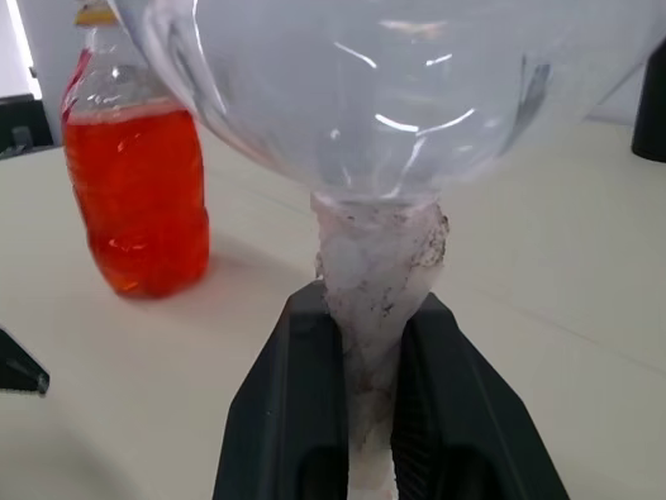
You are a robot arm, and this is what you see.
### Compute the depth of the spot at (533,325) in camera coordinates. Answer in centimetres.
24.3 centimetres

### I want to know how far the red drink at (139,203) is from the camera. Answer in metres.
0.245 metres

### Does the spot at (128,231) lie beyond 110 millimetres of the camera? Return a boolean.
true

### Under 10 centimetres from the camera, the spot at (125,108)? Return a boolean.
false

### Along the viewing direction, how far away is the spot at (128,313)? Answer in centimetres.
26.3 centimetres

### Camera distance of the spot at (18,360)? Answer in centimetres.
13.0 centimetres

